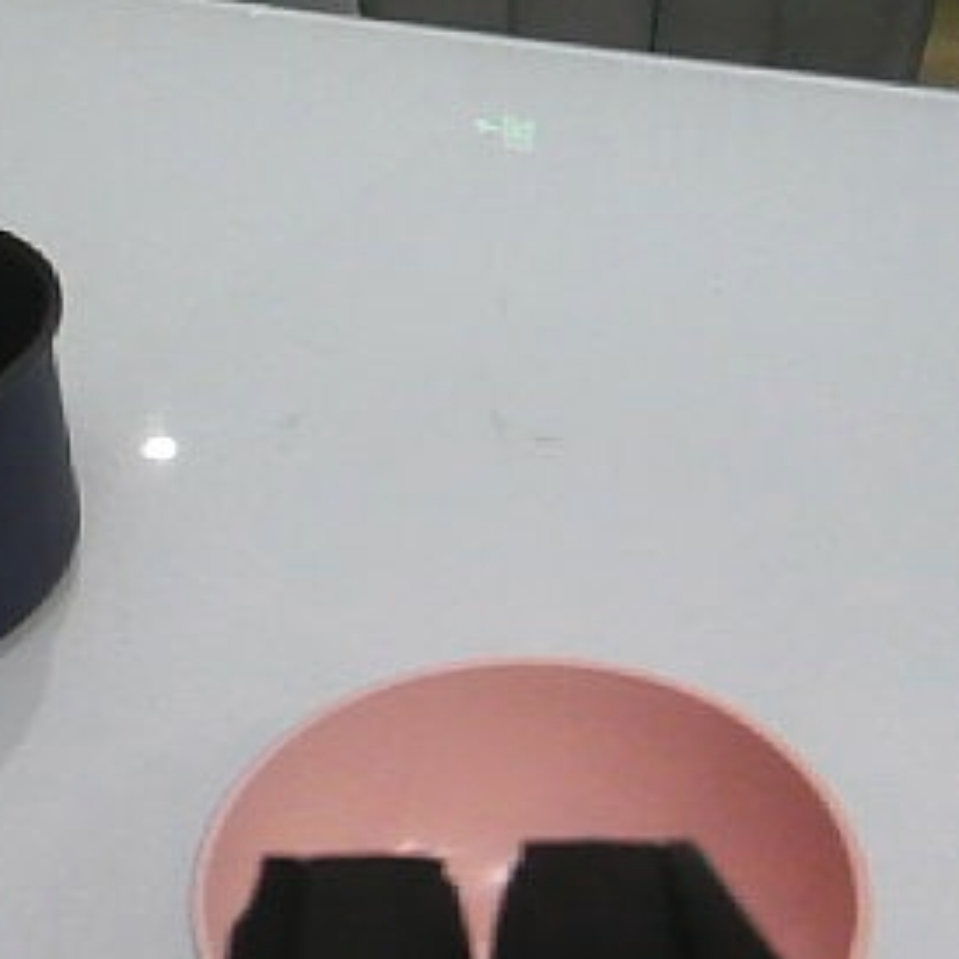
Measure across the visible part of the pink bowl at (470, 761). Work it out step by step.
Actual size: about 13.0 cm
Opposite edges: (222, 810), (851, 842)
Size in pixels = sqrt((851 - 222)^2 + (842 - 810)^2) = 630 px
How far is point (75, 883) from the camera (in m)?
0.425
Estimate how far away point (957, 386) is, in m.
0.624
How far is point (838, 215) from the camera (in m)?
0.755
